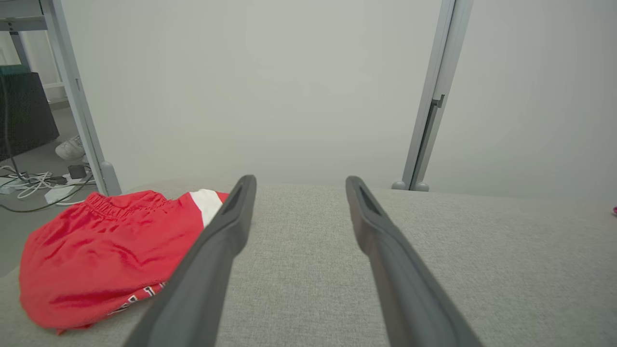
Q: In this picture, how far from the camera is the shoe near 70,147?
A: Estimated at 127.0 cm.
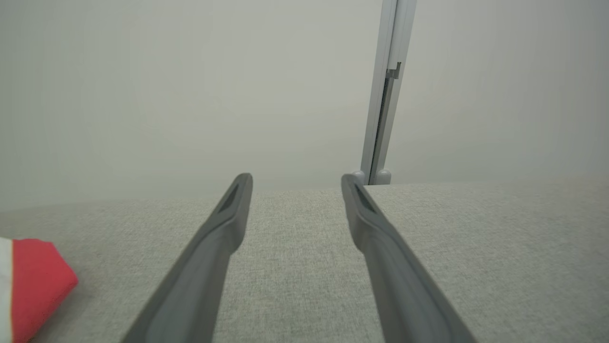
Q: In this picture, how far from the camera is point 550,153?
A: Estimated at 63.5 cm.
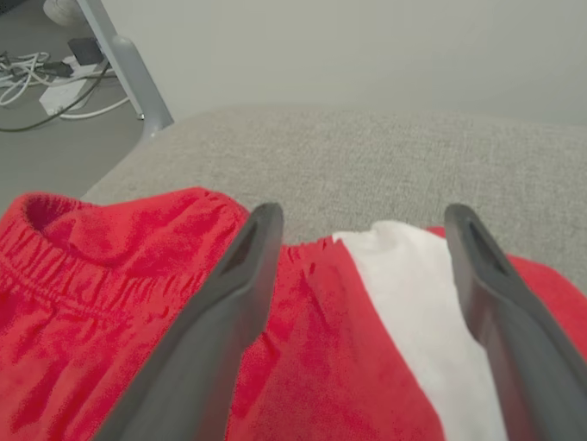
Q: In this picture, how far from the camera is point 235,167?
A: Estimated at 25.9 cm.
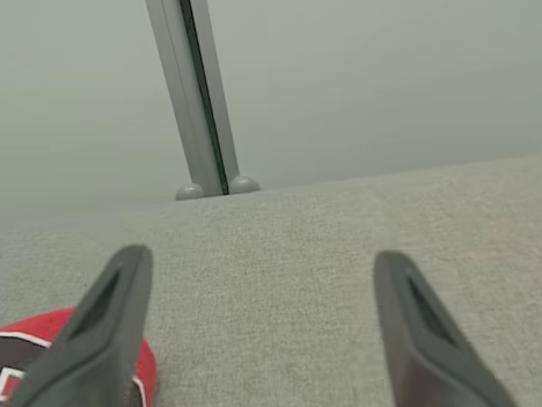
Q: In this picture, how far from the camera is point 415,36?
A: Estimated at 64.4 cm.
